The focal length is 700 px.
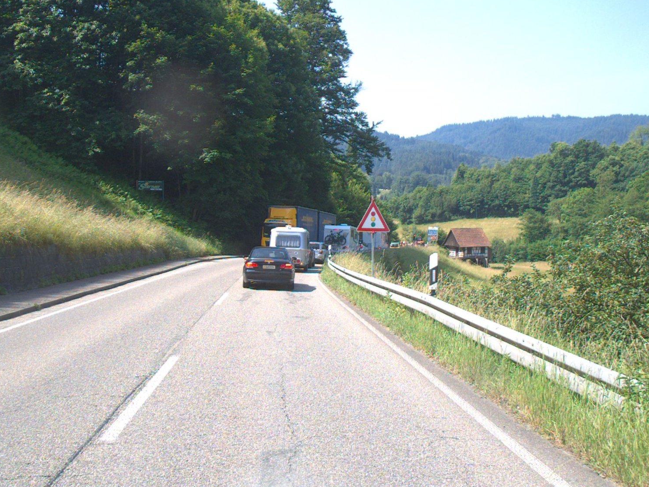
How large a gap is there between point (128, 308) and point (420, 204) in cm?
776

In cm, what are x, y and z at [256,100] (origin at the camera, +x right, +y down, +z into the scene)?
(-547, -1100, 5653)

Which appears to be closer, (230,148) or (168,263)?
(168,263)

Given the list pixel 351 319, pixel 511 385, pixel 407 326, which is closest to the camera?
pixel 511 385

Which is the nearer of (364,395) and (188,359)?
(364,395)

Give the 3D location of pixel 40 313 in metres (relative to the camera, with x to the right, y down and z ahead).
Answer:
(-5.83, 1.38, 14.24)

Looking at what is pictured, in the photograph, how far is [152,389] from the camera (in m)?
7.28

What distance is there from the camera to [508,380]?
23.7 ft

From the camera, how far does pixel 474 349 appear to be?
26.9 ft

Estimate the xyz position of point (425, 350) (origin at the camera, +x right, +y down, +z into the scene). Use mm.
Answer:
(1482, 1502, 10445)

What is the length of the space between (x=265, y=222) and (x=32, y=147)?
18.2 meters

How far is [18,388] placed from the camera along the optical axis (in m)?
7.24

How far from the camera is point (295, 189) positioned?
239 feet

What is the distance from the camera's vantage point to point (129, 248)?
3197 centimetres

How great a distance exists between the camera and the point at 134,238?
32884 millimetres

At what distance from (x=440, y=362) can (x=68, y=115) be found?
47.7m

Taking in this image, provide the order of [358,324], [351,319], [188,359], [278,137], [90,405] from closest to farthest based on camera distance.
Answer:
[90,405] → [188,359] → [358,324] → [351,319] → [278,137]

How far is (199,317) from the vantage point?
14231mm

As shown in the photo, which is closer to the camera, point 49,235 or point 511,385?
point 511,385

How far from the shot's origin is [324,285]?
27.0m

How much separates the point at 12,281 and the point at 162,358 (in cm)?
1054

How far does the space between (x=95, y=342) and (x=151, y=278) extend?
17313 millimetres

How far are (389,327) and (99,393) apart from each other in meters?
7.16
